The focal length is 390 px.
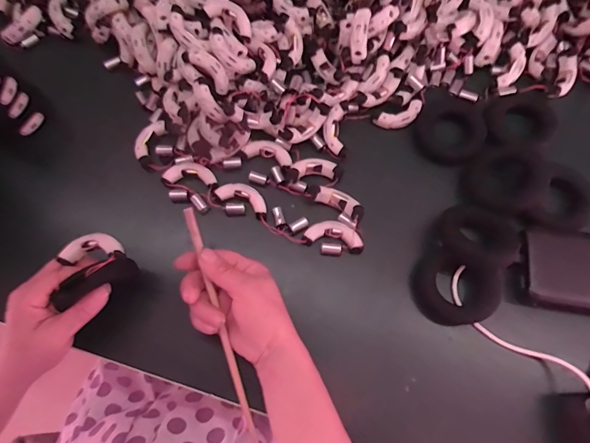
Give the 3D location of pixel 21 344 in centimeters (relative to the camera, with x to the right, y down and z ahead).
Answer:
(-22.0, 9.9, 30.0)

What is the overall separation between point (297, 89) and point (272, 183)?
103 mm

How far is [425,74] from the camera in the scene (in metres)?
0.453

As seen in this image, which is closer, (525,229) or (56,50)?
(525,229)

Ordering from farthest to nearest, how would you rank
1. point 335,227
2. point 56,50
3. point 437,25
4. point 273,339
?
point 56,50, point 437,25, point 335,227, point 273,339

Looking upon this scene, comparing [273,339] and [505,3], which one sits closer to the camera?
[273,339]

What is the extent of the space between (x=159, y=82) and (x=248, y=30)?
11.9 cm

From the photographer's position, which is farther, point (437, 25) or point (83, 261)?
point (437, 25)

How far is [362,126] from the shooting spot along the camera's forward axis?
1.450ft

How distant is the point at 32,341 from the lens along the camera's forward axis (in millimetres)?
301

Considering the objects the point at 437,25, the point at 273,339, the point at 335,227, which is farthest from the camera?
the point at 437,25

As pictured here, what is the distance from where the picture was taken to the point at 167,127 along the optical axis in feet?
1.411

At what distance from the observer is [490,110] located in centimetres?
44.2

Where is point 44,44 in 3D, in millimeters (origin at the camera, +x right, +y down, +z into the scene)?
(-327, -231, 489)

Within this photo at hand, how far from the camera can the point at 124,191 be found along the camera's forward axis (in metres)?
0.677

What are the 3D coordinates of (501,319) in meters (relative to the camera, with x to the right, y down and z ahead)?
(0.199, 0.094, 0.387)

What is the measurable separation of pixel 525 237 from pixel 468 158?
0.313ft

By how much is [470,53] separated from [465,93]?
0.051 m

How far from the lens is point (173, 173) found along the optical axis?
40.8 centimetres

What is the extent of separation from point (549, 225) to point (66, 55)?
59.8 cm

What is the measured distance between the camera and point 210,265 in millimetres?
329

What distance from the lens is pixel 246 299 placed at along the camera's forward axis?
1.048 feet

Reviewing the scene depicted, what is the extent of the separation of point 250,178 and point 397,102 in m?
0.186
